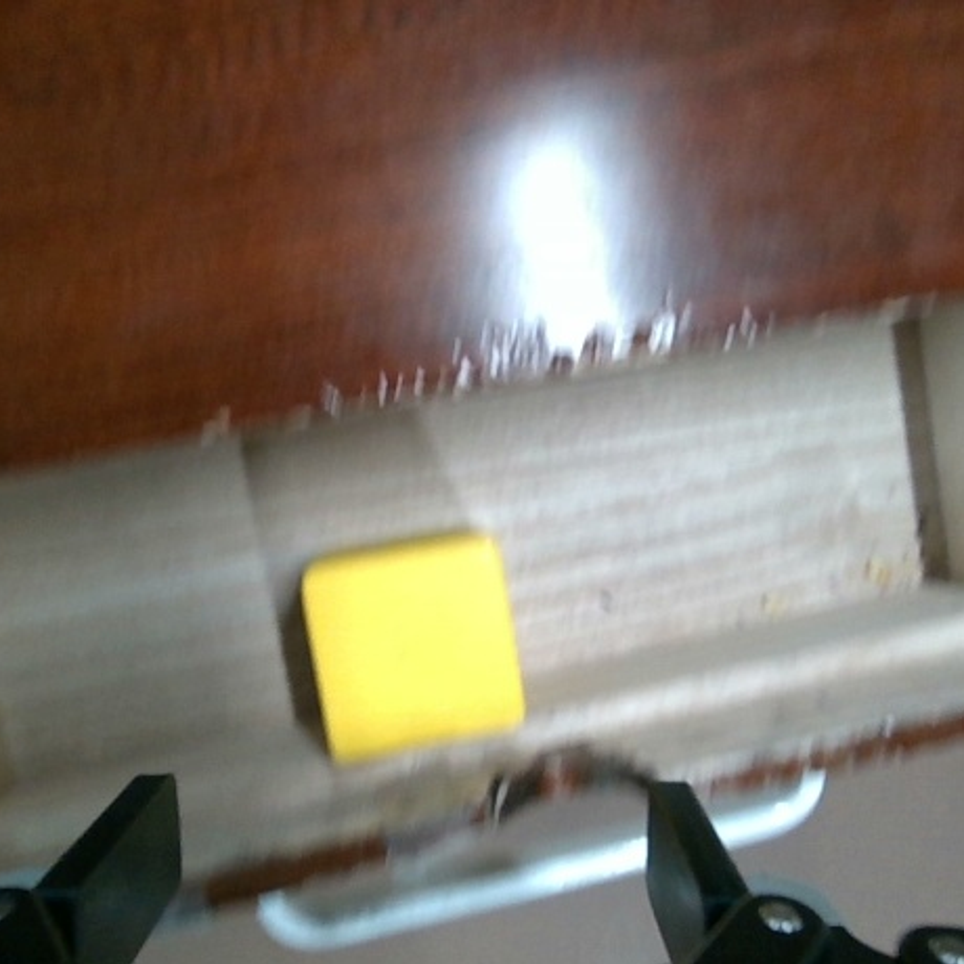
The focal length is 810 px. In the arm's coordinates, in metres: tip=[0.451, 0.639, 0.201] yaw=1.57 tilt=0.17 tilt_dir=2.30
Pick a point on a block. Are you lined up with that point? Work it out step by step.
Block: pixel (411, 644)
Going straight down, the gripper lands at: (410, 745)
Offset right in the image ~ 0.001 m
Offset up in the image ~ 0.025 m
Image right, in the arm's axes = (cos(yaw), sin(yaw)) = (cos(1.57), sin(1.57)) = (0.001, 1.000)
Image up, in the arm's axes = (-sin(yaw), cos(yaw)) = (-1.000, 0.001)
Move = offset right * image right + offset up * image up = 0.001 * (0.001, 1.000) + 0.025 * (-1.000, 0.001) = (-0.025, 0.001) m
New position = tip + move = (0.451, 0.639) + (-0.025, 0.001) = (0.426, 0.640) m
Length of the move = sqrt((-0.025)**2 + 0.001**2) = 0.025 m
Lined up (within 0.02 m)? 0.025 >= 0.02, so no
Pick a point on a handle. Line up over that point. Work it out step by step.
Handle: pixel (533, 883)
Going straight down, the gripper lands at: (410, 745)
Offset right in the image ~ 0.035 m
Offset up in the image ~ -0.048 m
Image right, in the arm's axes = (cos(yaw), sin(yaw)) = (cos(1.57), sin(1.57)) = (0.001, 1.000)
Image up, in the arm's axes = (-sin(yaw), cos(yaw)) = (-1.000, 0.001)
Move = offset right * image right + offset up * image up = 0.035 * (0.001, 1.000) + (-0.048) * (-1.000, 0.001) = (0.048, 0.035) m
New position = tip + move = (0.451, 0.639) + (0.048, 0.035) = (0.499, 0.674) m
Length of the move = sqrt(0.048**2 + 0.035**2) = 0.059 m
Lined up to begin with (within 0.02 m)? 0.059 >= 0.02, so no
